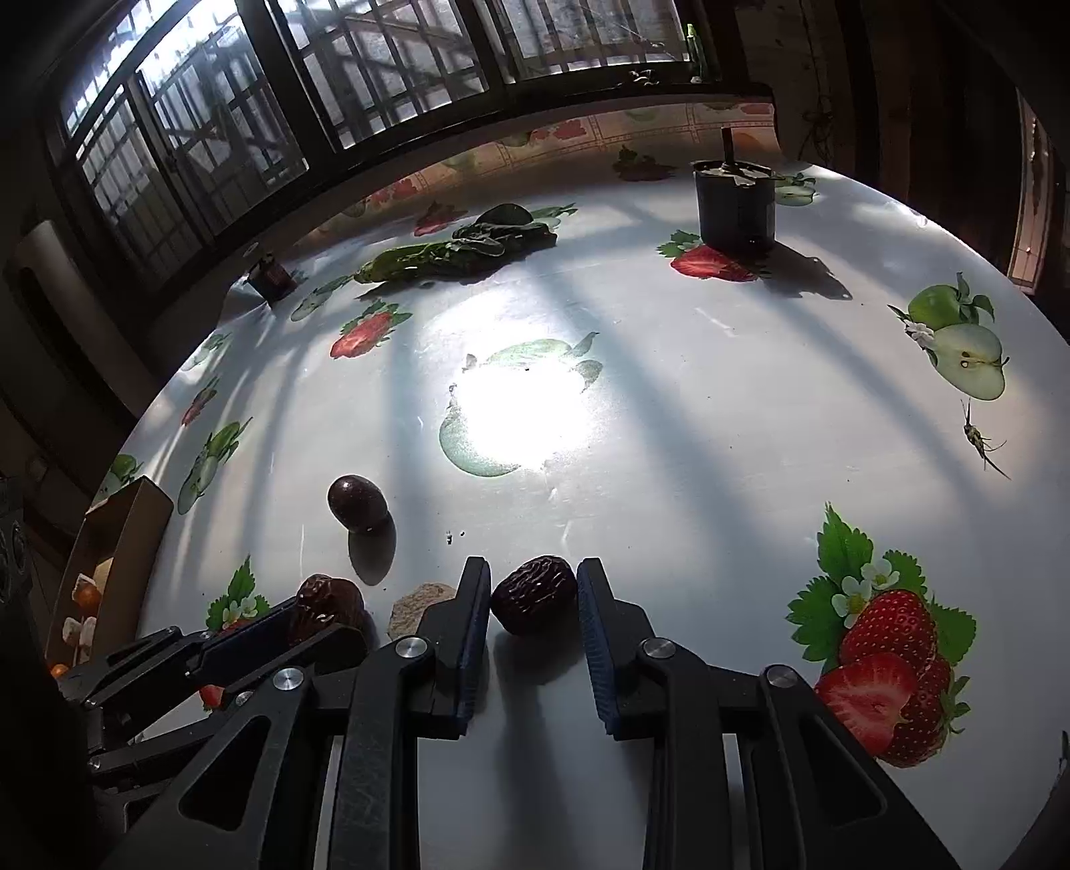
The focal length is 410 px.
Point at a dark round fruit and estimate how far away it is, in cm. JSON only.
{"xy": [356, 504], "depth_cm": 15.6}
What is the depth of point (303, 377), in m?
0.285
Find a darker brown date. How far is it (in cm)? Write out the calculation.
Pixel: (533, 596)
Endpoints: (500, 623), (571, 568)
Span in the image = sqrt((571 - 500)**2 + (623 - 568)**2) = 90 px
True span ~ 2.7 cm
Depth = focal length * true span / span in the image = 410 * 2.7 / 90 = 12.3 cm
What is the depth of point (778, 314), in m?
0.183
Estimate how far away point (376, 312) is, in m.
0.318
